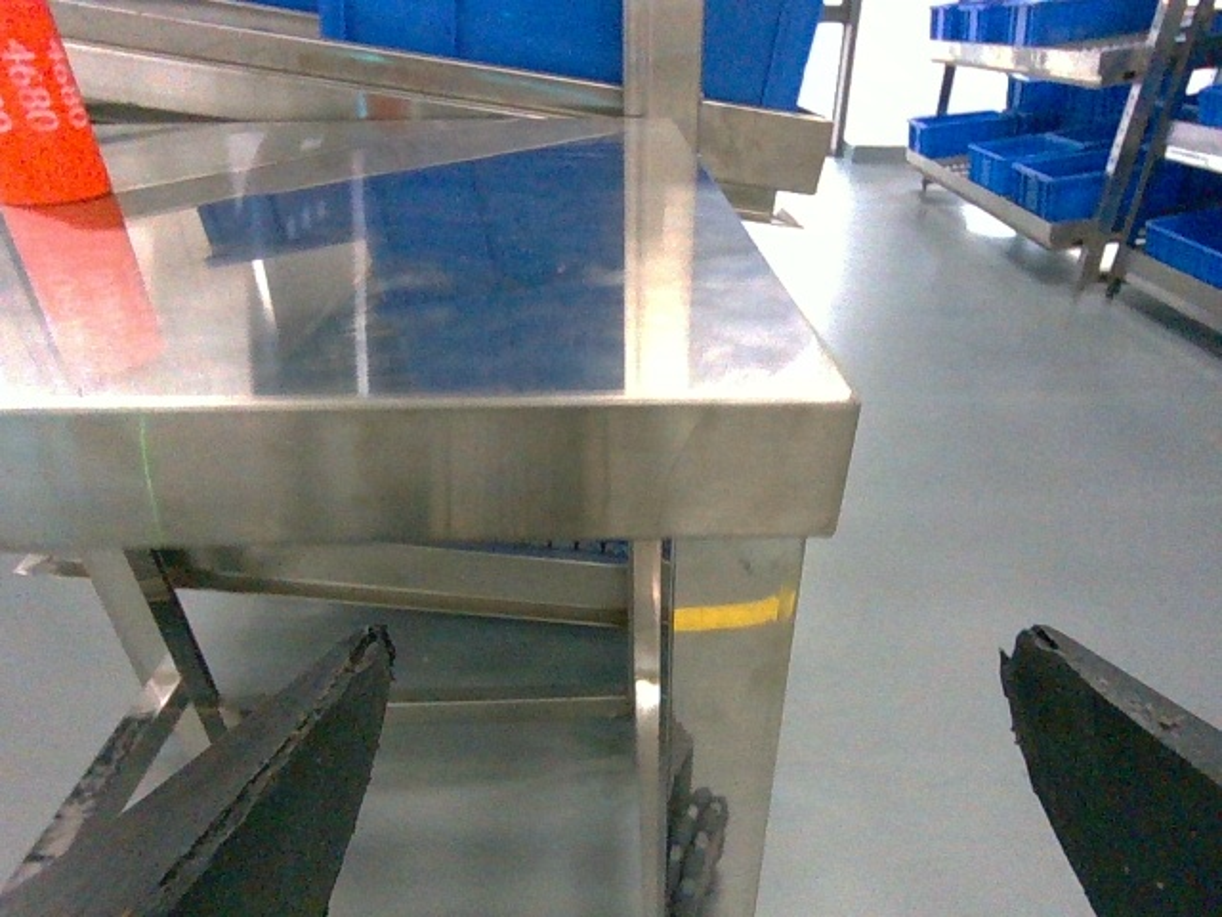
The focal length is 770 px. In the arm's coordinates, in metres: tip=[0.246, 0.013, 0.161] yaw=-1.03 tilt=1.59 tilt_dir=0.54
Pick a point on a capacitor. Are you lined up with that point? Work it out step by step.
Capacitor: pixel (42, 125)
Going straight down, the gripper lands at: (689, 682)
Offset right in the image ~ -0.281 m
Offset up in the image ~ 0.304 m
Image right, in the arm's axes = (cos(yaw), sin(yaw)) = (cos(-1.03), sin(-1.03)) = (0.515, -0.857)
Image up, in the arm's axes = (-sin(yaw), cos(yaw)) = (0.857, 0.515)
Move = offset right * image right + offset up * image up = -0.281 * (0.515, -0.857) + 0.304 * (0.857, 0.515) = (0.116, 0.397) m
Target = tip + move = (0.246, 0.013) + (0.116, 0.397) = (0.362, 0.410) m
Distance to move = sqrt(0.116**2 + 0.397**2) = 0.414 m
Lined up (within 0.02 m)? 0.414 >= 0.02, so no
